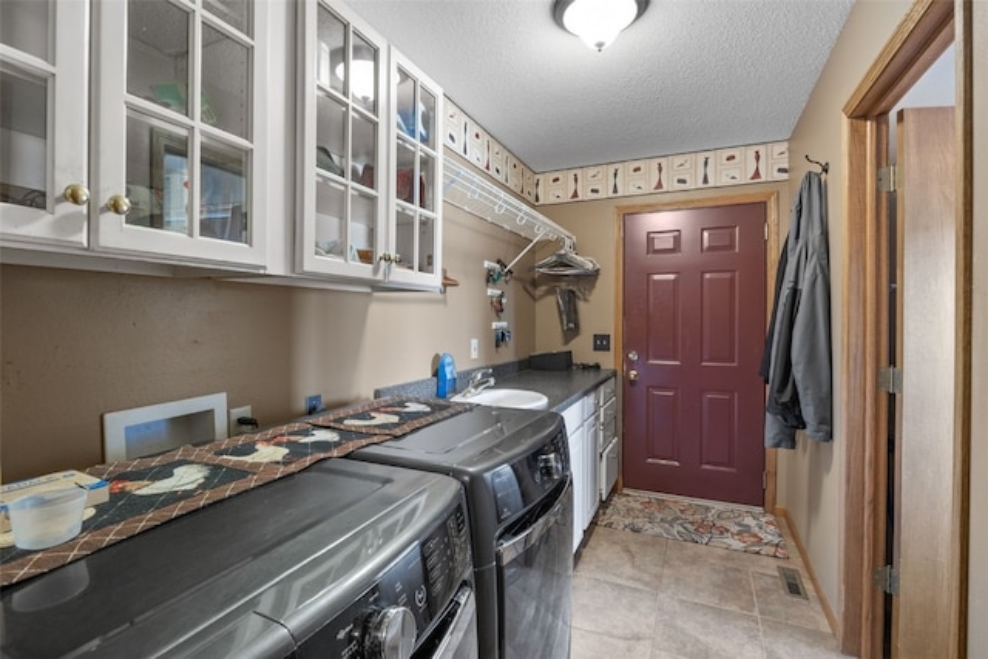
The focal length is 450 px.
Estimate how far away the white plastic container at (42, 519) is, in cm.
62.8
